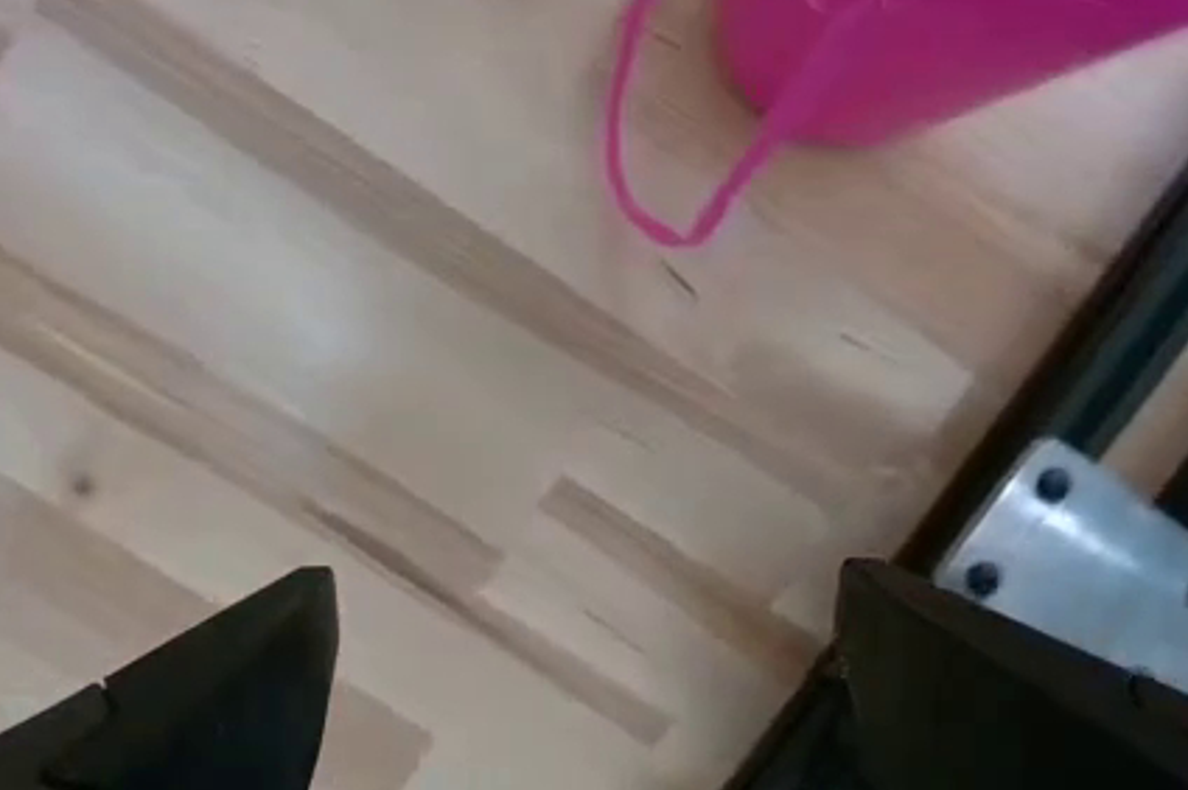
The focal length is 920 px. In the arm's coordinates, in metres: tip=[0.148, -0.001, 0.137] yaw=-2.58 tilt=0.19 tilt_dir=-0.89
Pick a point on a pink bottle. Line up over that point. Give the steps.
Pink bottle: pixel (872, 46)
Where the gripper would land: (575, 438)
Error right in the image ≈ 0.044 m
Error up in the image ≈ 0.077 m
Image right, in the arm's axes = (cos(yaw), sin(yaw)) = (cos(-2.58), sin(-2.58)) = (-0.846, -0.533)
Image up, in the arm's axes = (-sin(yaw), cos(yaw)) = (0.533, -0.846)
Move = error right × image right + error up × image up = 0.044 × (-0.846, -0.533) + 0.077 × (0.533, -0.846) = (0.004, -0.089) m
New position = tip + move = (0.148, -0.001) + (0.004, -0.089) = (0.152, -0.090) m
Length of the move = √(0.004² + (-0.089)²) = 0.089 m
Lined up to begin with (within 0.02 m)? 0.089 ≥ 0.02, so no
